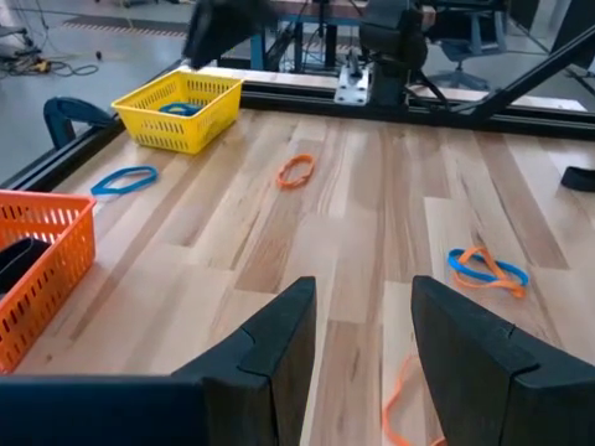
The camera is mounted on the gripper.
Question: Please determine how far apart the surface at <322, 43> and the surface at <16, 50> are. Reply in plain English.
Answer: A straight line from the surface at <322, 43> to the surface at <16, 50> would be 2867 mm long.

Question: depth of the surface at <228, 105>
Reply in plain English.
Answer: Looking through the camera, the surface at <228, 105> is about 564 mm away.

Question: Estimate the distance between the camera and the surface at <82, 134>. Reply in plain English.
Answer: Relative to the camera, the surface at <82, 134> sits at a depth of 526 mm.

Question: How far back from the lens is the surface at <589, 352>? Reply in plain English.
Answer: In camera coordinates, the surface at <589, 352> has a depth of 284 mm.

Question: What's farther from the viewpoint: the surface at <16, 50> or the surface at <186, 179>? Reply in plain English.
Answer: Comparing the surface at <186, 179> and the surface at <16, 50>, the more distant object is the surface at <16, 50>.

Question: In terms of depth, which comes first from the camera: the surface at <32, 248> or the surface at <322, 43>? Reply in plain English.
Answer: Checking the surface at <32, 248> against the surface at <322, 43>, the one with less depth is the surface at <32, 248>.

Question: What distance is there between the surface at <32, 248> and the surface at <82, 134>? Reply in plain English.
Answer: The vector from the surface at <32, 248> to the surface at <82, 134> has a length of 274 mm.

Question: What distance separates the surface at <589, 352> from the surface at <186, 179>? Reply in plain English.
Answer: The vector from the surface at <589, 352> to the surface at <186, 179> has a length of 428 mm.

